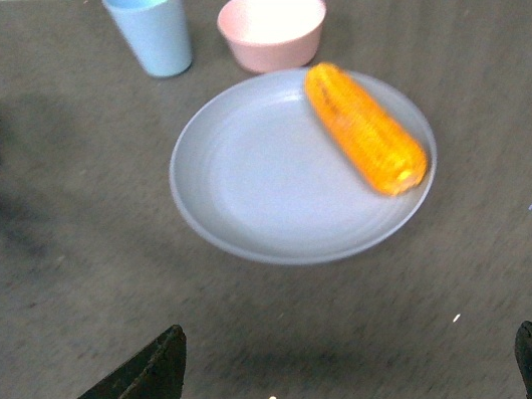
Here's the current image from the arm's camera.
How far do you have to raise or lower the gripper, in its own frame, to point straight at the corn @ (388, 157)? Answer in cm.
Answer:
Down by 2.7 cm
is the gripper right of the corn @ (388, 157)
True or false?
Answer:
False
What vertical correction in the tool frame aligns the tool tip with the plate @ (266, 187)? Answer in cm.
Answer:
Down by 6.3 cm
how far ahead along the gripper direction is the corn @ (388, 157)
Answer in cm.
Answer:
Roughly 22.6 cm
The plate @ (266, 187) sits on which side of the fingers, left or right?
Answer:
Left
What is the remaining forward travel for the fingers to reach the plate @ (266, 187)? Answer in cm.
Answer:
Roughly 25.3 cm
